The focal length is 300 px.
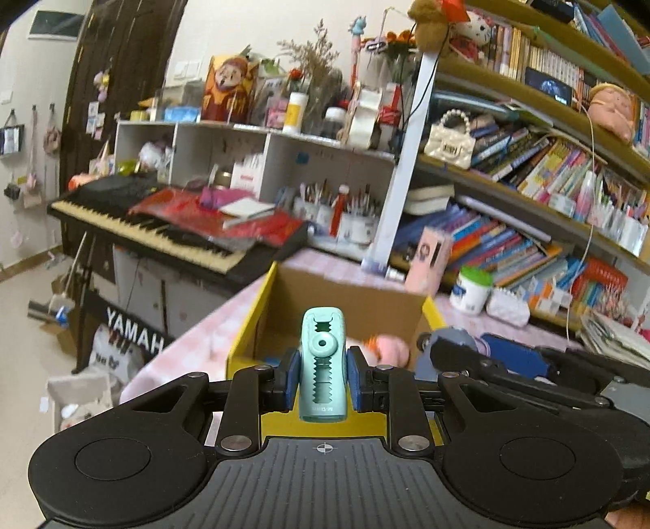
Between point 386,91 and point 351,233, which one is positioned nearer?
point 386,91

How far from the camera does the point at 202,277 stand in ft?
2.083

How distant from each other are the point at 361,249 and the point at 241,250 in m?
0.440

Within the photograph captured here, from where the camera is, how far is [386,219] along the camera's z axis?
78.6 centimetres

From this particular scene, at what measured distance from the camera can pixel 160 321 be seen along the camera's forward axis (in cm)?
125.0

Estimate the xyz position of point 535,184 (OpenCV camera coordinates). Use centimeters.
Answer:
(61.3, -28.1, 70.2)

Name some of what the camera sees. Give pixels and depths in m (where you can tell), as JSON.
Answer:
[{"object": "pink soft toy", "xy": [388, 350], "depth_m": 0.415}, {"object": "open yellow cardboard box", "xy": [260, 318]}, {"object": "mint-green toothed clip", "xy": [324, 363], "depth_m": 0.142}, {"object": "pink checked tablecloth", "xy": [191, 346], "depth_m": 0.404}, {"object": "green lid", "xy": [477, 275], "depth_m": 0.698}, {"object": "pink box", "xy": [431, 261], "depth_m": 0.701}]

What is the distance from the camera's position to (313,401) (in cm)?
12.9

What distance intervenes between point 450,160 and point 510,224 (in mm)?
271

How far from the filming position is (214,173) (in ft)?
3.632

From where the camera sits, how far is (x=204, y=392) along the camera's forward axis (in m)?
0.087

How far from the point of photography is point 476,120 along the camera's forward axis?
26.50 inches

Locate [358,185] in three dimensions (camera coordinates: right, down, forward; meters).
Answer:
(0.116, -0.340, 1.055)

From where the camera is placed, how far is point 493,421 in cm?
6.2

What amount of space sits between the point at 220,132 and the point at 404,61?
0.794 m

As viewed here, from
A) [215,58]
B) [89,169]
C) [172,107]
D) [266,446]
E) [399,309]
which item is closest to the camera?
[266,446]

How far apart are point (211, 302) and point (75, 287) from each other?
2.282 ft

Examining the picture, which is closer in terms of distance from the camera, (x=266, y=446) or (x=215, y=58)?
(x=266, y=446)
